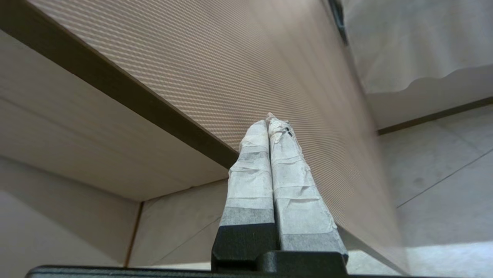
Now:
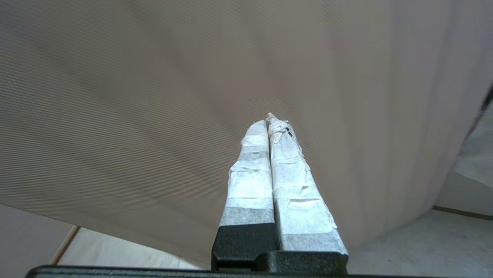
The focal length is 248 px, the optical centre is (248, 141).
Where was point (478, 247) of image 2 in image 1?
[420, 143]
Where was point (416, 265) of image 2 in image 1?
[386, 174]
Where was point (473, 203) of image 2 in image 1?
[398, 112]
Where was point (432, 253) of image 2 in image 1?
[394, 161]
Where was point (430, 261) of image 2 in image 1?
[394, 167]
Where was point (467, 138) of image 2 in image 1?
[357, 64]
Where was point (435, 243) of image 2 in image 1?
[393, 154]
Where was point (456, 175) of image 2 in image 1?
[371, 93]
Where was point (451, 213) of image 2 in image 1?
[396, 129]
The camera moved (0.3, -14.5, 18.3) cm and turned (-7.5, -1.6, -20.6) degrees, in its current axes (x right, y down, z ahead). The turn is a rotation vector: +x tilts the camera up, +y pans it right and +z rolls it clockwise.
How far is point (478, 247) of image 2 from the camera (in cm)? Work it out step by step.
Same point in image 1: (420, 143)
Lens distortion: small
Without the rotation = (420, 143) rotated by (7.5, 1.6, 20.6) degrees = (423, 173)
Parallax in y = 173 - 247 = -74 px
Pixels from centre = 173 - 141 = 32 px
Depth = (focal length · move down - pixels from centre · move ahead) / parallax = (248 · (-14.5) - 32 · 18.3) / (-74) = (-3596 - 585.6) / (-74) = -4181.6 / (-74) = 56.5 cm
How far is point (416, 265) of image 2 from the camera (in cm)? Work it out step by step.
Same point in image 1: (386, 174)
Lens distortion: small
Without the rotation = (386, 174) rotated by (7.5, 1.6, 20.6) degrees = (377, 190)
Parallax in y = 190 - 265 = -75 px
Pixels from centre = 190 - 141 = 49 px
Depth = (focal length · move down - pixels from centre · move ahead) / parallax = (248 · (-14.5) - 49 · 18.3) / (-75) = (-3596 - 896.7) / (-75) = -4492.7 / (-75) = 59.9 cm
